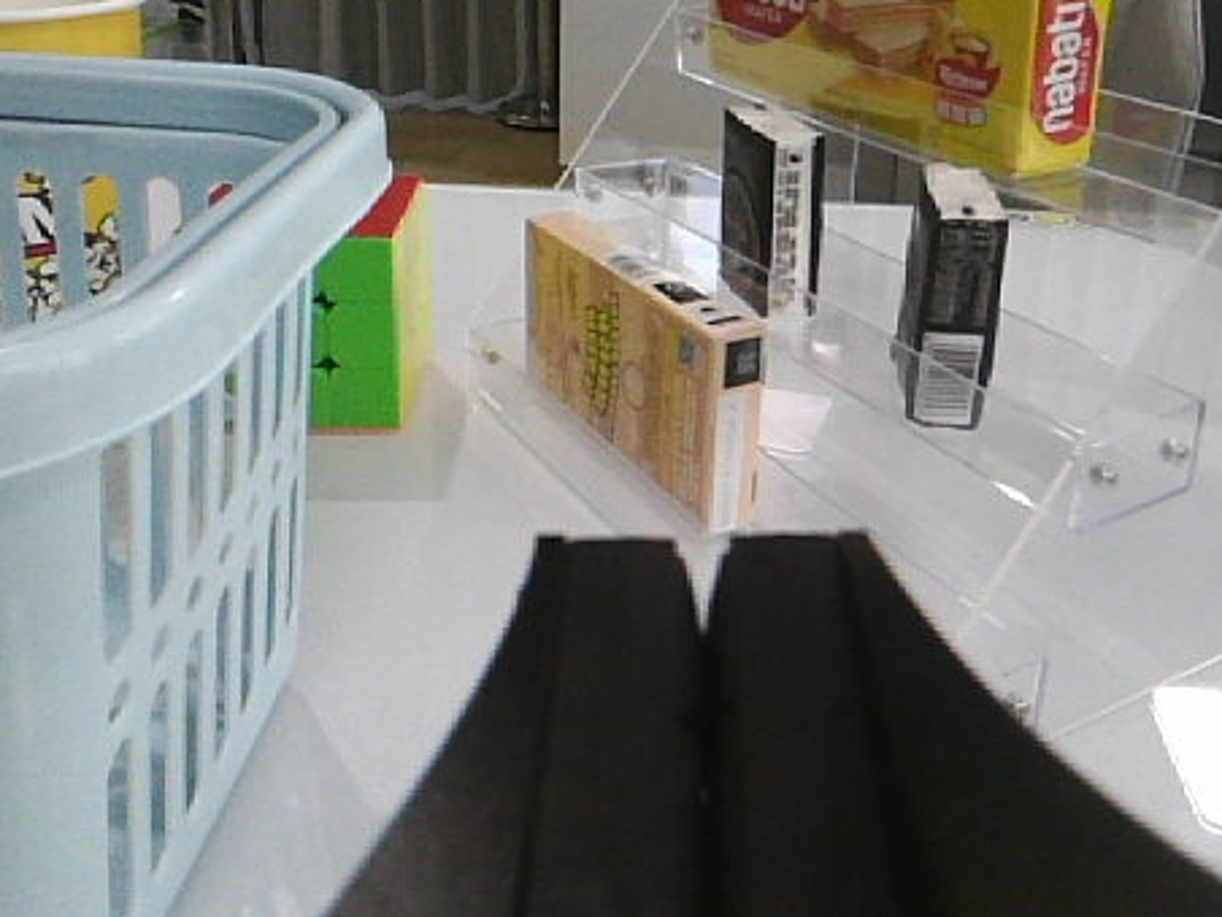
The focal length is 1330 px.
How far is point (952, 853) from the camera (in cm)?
7.6
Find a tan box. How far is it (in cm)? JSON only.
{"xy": [636, 358], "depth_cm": 52.2}
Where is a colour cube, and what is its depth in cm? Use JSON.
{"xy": [366, 309], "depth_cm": 55.6}
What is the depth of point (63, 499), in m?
0.228
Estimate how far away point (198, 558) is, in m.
0.308
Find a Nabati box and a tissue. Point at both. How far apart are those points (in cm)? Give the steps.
Nabati box: at (917, 9), depth ≈ 48.4 cm
Tissue: at (771, 206), depth ≈ 50.0 cm
Gap across the image ≈ 8.8 cm
Depth gap = 50.0 - 48.4 = 1.6 cm
Total distance = √(gap across the image² + depth gap²) = √(8.8² + 1.6²) = 8.9 cm
